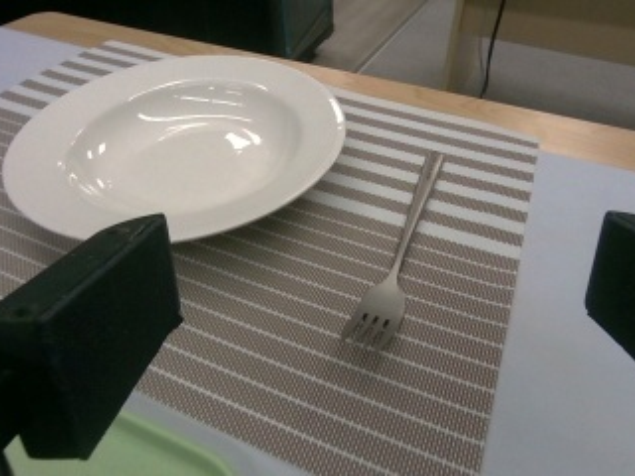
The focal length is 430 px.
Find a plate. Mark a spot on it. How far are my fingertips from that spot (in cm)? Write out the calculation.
Where the fingertips would meet: pixel (384, 262), depth ≈ 11.2 cm
Plate: pixel (195, 137), depth ≈ 32.8 cm
Forward = object depth - fingertip depth = 32.8 - 11.2 = 21.6 cm
Right of the fingertips ≈ -12.7 cm
Down from the fingertips ≈ -8.3 cm
Total distance = sqrt(forward^2 + right^2 + down^2) = sqrt(21.6^2 + (-12.7)^2 + (-8.3)^2) = 26.4 cm
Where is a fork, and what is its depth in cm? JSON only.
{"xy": [374, 324], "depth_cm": 22.5}
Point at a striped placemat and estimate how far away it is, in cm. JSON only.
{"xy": [352, 411], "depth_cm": 19.5}
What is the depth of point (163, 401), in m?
0.196
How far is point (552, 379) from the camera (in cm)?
20.7
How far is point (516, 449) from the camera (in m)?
0.185
